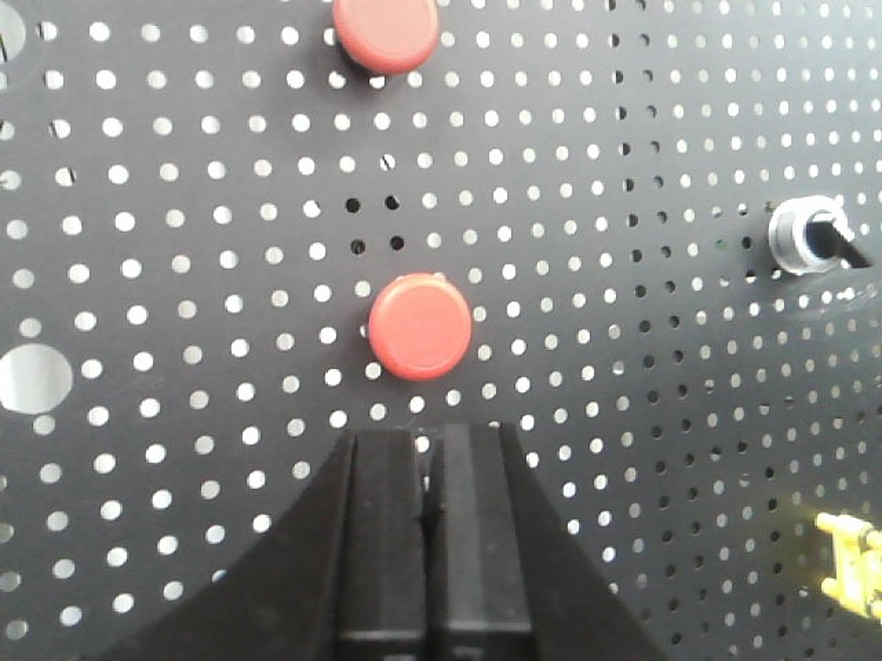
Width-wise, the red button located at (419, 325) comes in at 0.04 metres.
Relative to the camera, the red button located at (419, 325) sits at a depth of 0.24 metres.
